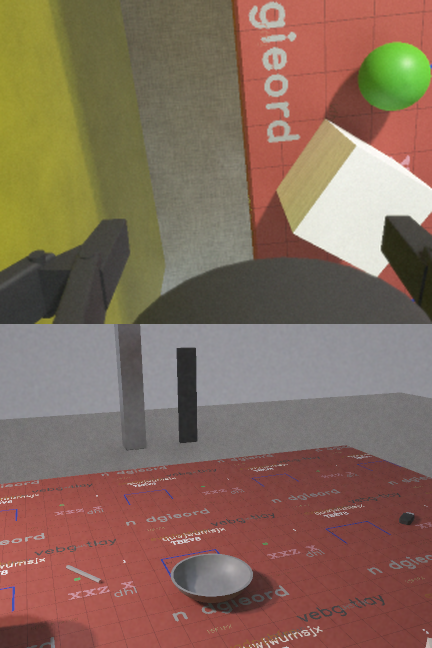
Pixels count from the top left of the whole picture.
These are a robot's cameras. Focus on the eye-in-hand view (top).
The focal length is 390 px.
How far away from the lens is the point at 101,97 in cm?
60.8

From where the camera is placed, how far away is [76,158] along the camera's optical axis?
48.0 centimetres

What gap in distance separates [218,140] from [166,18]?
0.283 m

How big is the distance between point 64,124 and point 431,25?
37.4cm

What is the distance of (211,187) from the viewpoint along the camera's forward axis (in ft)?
3.098

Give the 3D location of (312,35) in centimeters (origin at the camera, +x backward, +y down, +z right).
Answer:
(-24.4, -7.9, 6.0)

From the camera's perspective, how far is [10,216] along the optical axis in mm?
323

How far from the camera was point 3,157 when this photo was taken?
1.054 ft

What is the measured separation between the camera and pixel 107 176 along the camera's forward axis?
1.953ft

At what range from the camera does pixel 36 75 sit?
15.54 inches

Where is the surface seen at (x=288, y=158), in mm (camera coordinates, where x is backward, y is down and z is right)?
(-271, -2, 50)

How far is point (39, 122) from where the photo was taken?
391 millimetres
